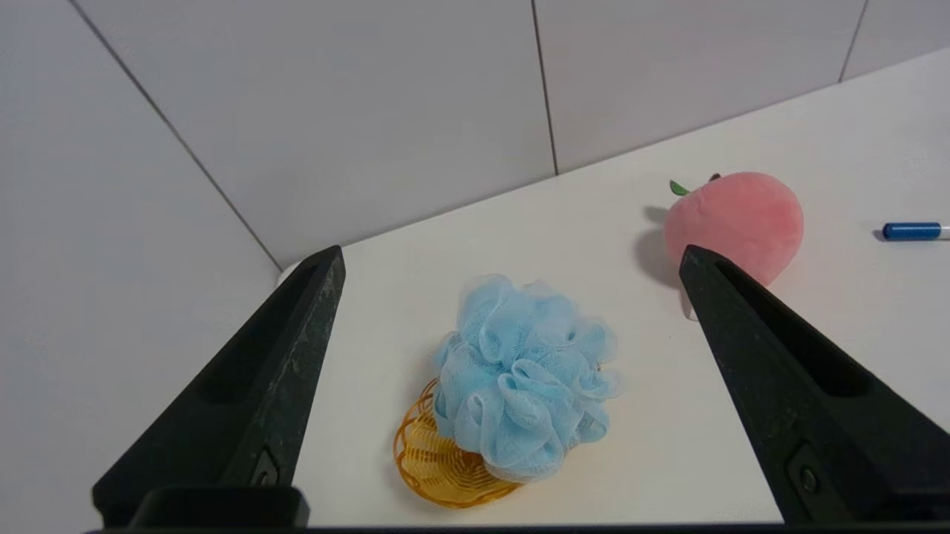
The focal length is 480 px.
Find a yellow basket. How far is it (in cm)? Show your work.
Position in the image: (443, 472)
Opposite edges: (406, 413), (480, 504)
Span in the image = sqrt((480 - 406)^2 + (504 - 413)^2) = 117 px
Real span: about 9.2 cm
Distance = focal length * real span / span in the image = 480 * 9.2 / 117 = 37.7 cm
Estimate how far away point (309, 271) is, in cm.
11.4
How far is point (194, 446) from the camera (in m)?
0.068
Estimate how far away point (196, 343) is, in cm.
43.5
